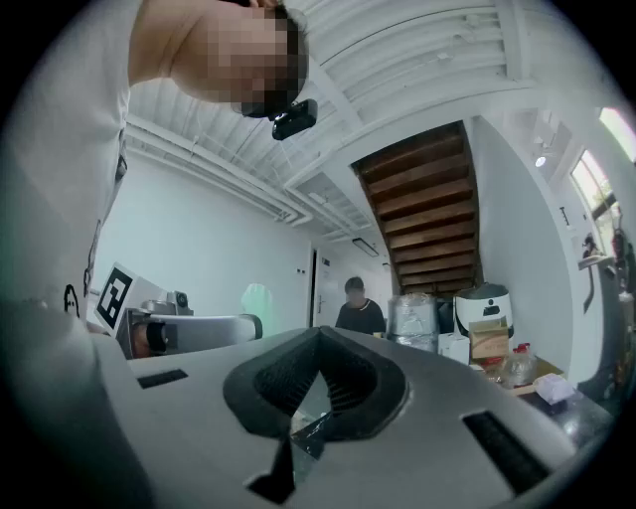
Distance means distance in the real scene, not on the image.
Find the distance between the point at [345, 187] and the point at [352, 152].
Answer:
0.52 m
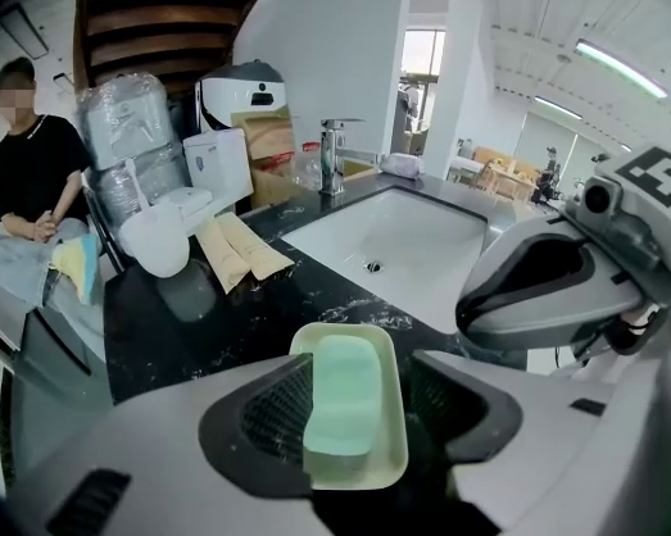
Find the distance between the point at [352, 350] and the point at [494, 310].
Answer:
0.10 m
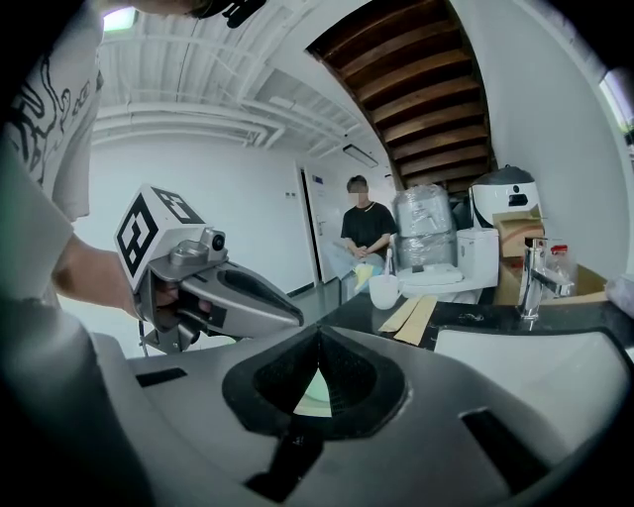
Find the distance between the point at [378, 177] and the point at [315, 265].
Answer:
3.24 m
